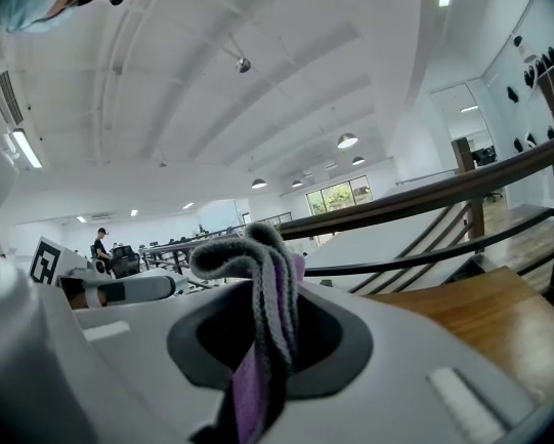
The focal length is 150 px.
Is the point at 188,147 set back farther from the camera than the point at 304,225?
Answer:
Yes
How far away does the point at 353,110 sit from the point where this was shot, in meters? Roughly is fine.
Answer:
3.7 meters
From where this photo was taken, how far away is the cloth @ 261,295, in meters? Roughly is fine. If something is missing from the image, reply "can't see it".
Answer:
0.1 meters
